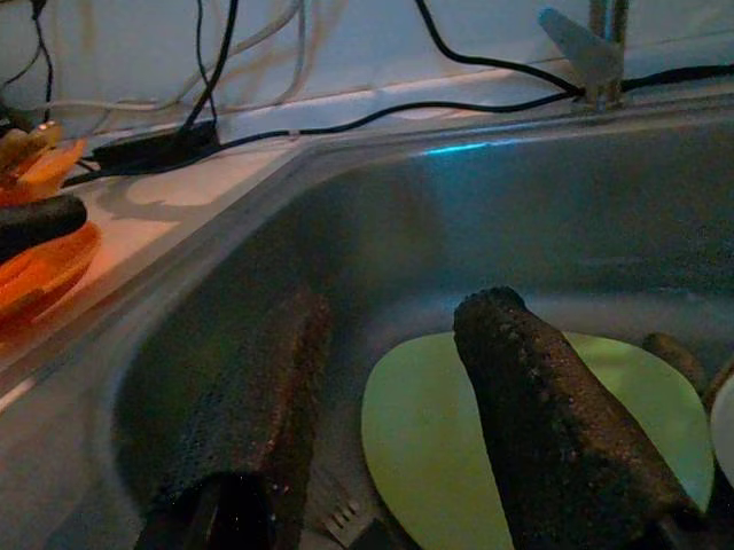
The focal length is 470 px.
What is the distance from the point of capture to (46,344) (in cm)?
20.6

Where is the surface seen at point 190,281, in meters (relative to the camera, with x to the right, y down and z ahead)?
(-0.094, 0.005, 0.244)

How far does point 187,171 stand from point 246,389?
448 millimetres

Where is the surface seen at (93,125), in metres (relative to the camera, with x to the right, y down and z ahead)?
(-0.343, -0.184, 0.569)

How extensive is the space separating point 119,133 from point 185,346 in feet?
1.482

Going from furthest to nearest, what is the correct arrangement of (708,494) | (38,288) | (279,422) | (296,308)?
(708,494)
(38,288)
(296,308)
(279,422)

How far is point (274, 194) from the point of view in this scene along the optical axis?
0.350 meters

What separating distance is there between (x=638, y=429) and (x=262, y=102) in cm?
50.9

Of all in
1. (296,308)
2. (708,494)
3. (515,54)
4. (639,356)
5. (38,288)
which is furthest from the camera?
(515,54)

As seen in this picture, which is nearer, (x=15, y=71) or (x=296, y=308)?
(x=296, y=308)

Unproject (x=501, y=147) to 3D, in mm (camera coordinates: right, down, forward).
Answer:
(108, -100, 367)

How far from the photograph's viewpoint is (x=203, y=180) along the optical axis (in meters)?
0.423

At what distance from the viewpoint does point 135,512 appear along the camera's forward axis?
0.419 ft

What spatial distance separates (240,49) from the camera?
0.465m

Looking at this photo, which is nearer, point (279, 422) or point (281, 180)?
point (279, 422)

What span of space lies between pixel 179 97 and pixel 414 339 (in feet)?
1.234

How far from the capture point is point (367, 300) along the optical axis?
0.401 metres

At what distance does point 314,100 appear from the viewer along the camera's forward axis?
0.480m

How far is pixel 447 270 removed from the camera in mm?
412

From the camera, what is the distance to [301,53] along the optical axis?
46.1 cm

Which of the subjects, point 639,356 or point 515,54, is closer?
point 639,356

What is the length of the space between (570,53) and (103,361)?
1.183 ft

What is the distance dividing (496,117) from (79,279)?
35.0 cm
